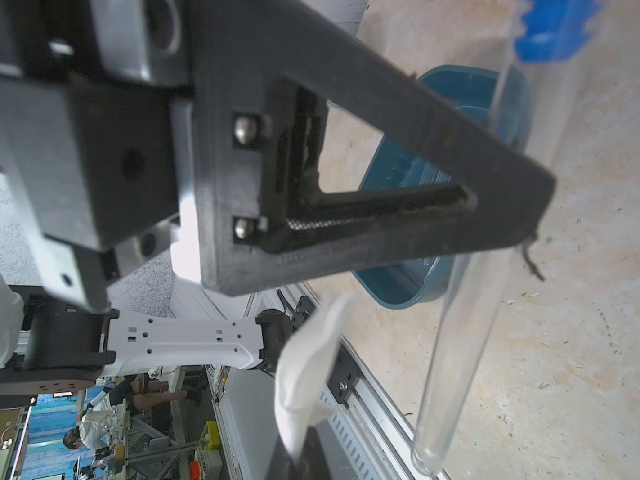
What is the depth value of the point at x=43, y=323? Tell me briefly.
Estimated at 26.8 centimeters.
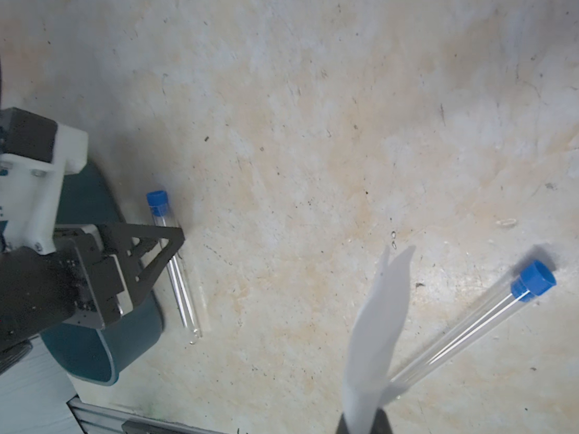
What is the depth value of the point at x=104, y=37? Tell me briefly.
Estimated at 33.7 centimeters.
